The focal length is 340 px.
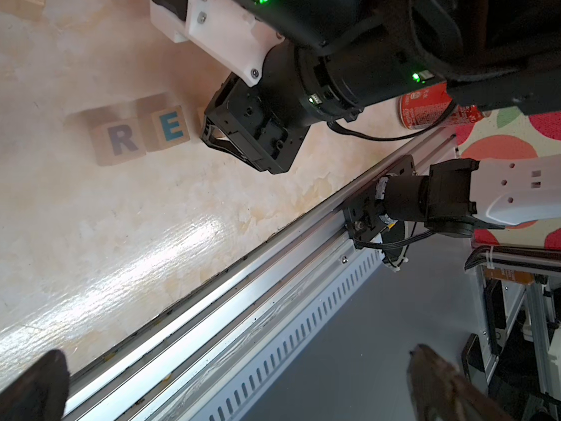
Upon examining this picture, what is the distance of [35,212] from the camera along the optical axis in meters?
0.220

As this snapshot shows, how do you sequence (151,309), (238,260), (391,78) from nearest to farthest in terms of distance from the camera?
(391,78) < (151,309) < (238,260)

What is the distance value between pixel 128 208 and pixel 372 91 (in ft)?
0.670

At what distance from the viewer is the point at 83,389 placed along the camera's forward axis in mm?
254

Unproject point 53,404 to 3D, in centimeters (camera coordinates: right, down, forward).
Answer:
(-6.0, 4.8, 8.6)

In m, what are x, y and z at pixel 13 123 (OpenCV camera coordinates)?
(-0.186, -0.056, 0.205)

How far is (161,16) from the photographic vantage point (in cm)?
19.8

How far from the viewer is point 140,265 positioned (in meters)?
0.279

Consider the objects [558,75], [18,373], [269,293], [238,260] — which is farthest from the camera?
[269,293]

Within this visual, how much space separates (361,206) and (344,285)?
0.103 metres

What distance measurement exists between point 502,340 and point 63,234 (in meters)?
1.035

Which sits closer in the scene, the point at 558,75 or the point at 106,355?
the point at 558,75

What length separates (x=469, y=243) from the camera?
80.5cm

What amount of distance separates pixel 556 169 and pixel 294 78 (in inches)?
13.99

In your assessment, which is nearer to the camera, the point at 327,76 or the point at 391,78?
the point at 391,78

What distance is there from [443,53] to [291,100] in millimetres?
91

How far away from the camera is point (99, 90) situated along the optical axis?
24.4cm

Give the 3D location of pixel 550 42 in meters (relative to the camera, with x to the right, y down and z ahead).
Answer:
(0.088, -0.053, 0.121)

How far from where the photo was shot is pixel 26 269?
219 mm

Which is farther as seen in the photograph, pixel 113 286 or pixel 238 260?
pixel 238 260

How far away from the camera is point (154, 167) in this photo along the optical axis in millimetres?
282

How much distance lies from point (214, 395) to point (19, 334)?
7.44 inches

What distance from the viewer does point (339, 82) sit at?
0.183m
